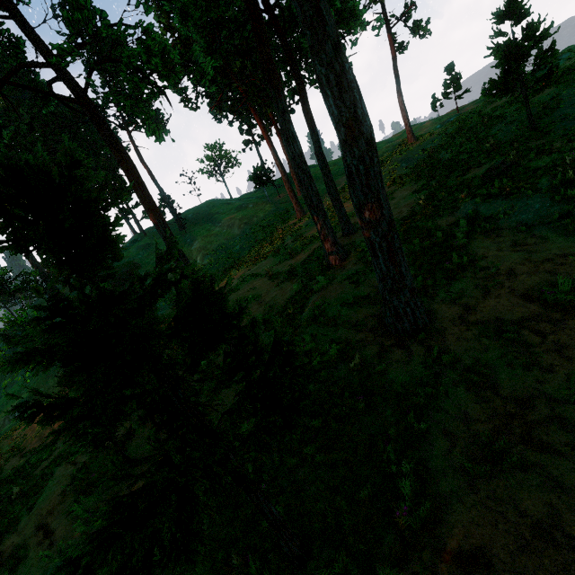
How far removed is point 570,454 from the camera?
398 centimetres

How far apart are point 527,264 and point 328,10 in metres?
7.74

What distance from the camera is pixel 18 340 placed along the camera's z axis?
2719 millimetres

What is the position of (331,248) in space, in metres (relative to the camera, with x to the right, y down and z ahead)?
(2.08, -1.87, 13.74)

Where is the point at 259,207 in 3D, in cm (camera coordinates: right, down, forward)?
(-428, -1203, 4350)

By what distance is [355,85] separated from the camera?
5605mm

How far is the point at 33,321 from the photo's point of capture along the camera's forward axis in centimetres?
215

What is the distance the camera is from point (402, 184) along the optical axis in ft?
75.3

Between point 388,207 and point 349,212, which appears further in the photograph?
point 349,212

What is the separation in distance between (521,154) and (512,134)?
5.74 m

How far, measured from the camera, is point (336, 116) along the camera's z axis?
584 cm

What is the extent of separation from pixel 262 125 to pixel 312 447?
1206 inches

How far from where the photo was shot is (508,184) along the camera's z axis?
1110cm

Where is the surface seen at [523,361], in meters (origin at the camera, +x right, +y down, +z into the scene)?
(4.45, 1.40, 5.43)

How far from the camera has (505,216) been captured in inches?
406

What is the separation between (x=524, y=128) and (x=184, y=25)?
1931 cm

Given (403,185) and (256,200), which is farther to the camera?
(256,200)

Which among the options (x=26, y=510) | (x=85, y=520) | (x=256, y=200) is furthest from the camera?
(x=256, y=200)

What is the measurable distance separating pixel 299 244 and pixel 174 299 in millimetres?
18649

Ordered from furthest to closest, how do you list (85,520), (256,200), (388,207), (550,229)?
(256,200)
(550,229)
(85,520)
(388,207)

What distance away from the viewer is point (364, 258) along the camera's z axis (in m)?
12.6

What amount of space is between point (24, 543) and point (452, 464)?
461 inches
